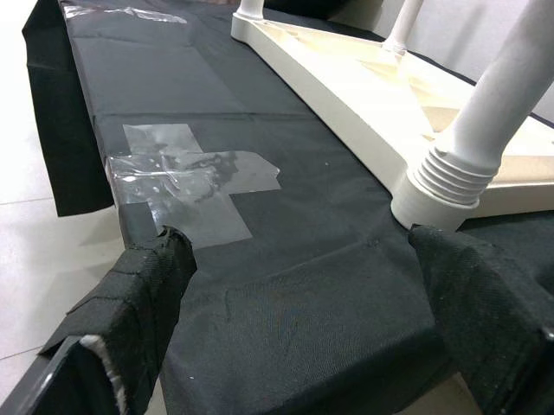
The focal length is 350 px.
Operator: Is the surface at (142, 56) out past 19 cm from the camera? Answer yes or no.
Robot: Yes
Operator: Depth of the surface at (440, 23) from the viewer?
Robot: 84.4 cm
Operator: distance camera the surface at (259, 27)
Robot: 55.7 cm
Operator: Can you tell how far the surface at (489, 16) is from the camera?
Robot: 76.4 cm
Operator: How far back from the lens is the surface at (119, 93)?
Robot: 32.0 cm
